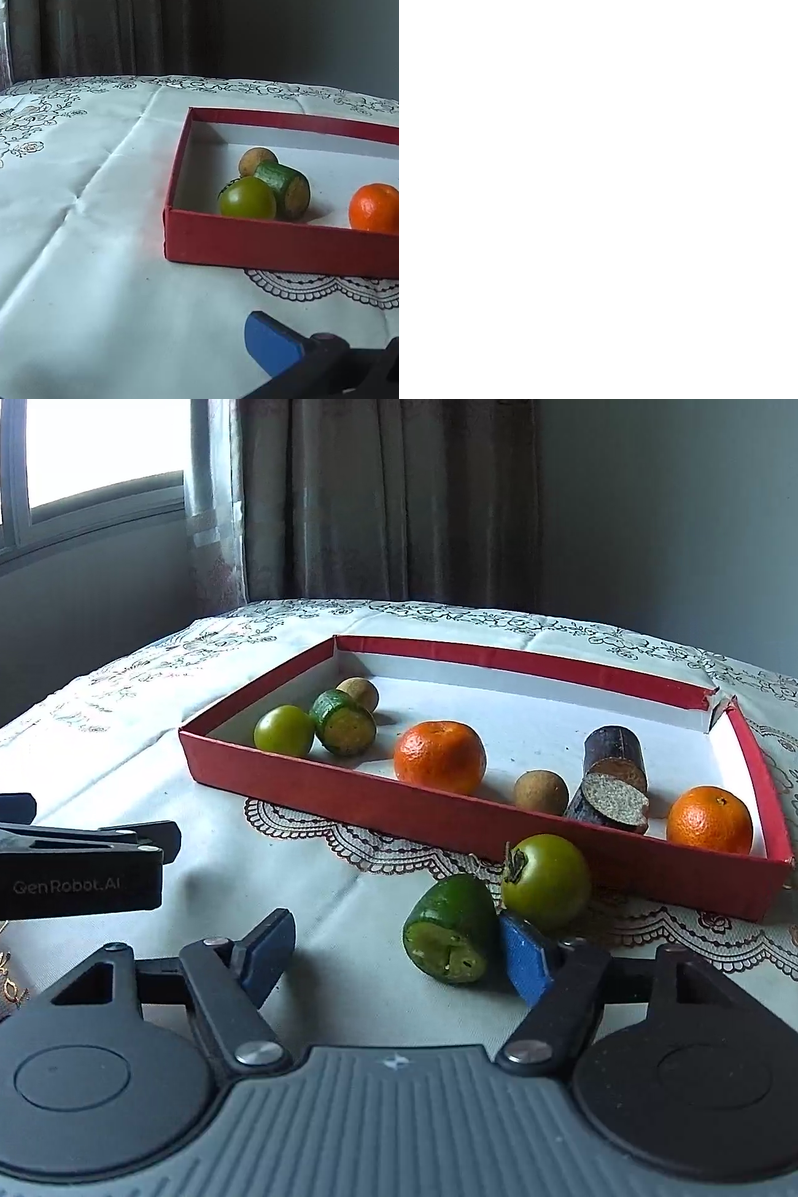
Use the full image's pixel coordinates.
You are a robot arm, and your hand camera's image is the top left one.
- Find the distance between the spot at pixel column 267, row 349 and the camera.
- ~4.7 inches.
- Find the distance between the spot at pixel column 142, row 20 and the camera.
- ~35.3 inches.
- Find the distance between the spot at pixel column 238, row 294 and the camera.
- ~7.5 inches.
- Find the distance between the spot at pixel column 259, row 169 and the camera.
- ~9.9 inches.
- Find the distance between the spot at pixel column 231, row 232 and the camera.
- ~7.6 inches.
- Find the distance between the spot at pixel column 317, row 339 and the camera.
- ~3.9 inches.
